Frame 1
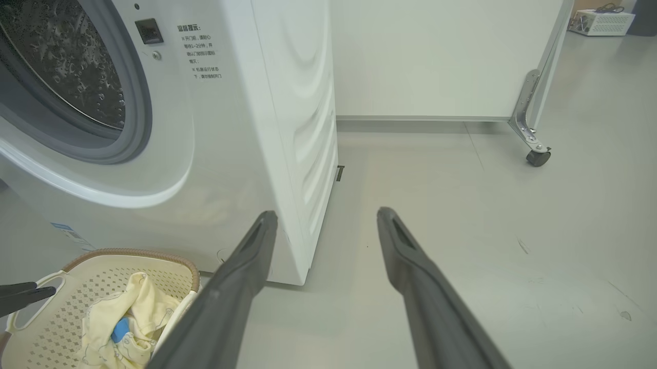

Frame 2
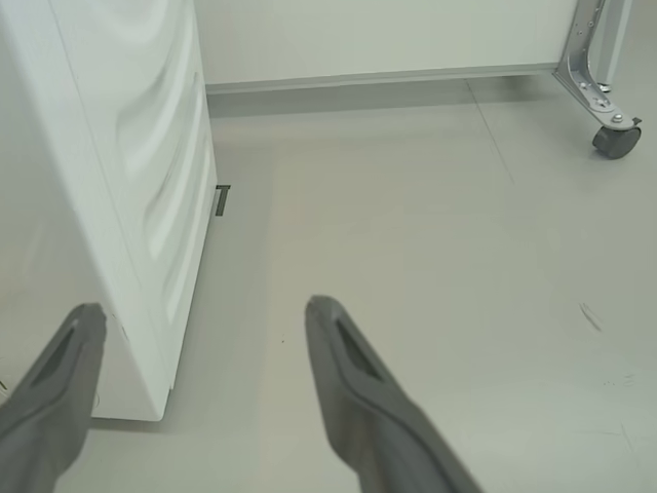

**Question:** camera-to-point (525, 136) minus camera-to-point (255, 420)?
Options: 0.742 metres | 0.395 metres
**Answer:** 0.395 metres

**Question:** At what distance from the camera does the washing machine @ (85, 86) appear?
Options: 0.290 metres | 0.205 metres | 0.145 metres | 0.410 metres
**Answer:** 0.290 metres

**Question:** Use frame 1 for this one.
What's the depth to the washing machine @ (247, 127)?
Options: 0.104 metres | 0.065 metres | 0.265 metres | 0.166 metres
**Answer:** 0.265 metres

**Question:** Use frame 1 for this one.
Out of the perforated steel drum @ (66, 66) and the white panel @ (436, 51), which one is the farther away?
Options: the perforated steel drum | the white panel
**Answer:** the white panel

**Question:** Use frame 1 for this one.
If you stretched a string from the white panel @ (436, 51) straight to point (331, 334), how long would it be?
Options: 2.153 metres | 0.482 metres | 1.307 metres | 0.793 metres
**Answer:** 0.793 metres

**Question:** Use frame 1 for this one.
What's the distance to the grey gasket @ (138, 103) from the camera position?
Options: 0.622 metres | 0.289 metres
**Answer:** 0.289 metres

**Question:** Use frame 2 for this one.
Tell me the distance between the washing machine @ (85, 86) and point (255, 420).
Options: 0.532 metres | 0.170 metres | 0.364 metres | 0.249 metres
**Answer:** 0.364 metres

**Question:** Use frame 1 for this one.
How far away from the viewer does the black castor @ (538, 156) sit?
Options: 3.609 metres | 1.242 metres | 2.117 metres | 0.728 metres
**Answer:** 0.728 metres

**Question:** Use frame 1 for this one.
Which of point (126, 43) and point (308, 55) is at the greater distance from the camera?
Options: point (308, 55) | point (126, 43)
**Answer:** point (308, 55)

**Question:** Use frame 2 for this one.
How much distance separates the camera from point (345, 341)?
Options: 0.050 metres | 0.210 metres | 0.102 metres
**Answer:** 0.102 metres

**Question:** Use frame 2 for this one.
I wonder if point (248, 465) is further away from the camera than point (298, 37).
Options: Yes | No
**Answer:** No

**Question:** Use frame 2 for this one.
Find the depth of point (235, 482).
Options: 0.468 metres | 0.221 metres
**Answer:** 0.468 metres

